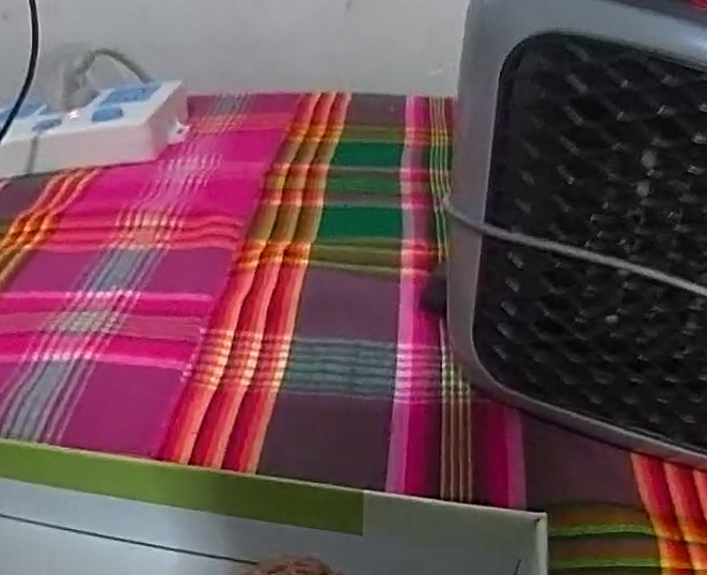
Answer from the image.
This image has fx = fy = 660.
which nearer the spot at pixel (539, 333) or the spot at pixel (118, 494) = The spot at pixel (118, 494)
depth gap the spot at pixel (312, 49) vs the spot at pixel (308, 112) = 61 mm
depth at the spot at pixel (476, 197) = 161 mm
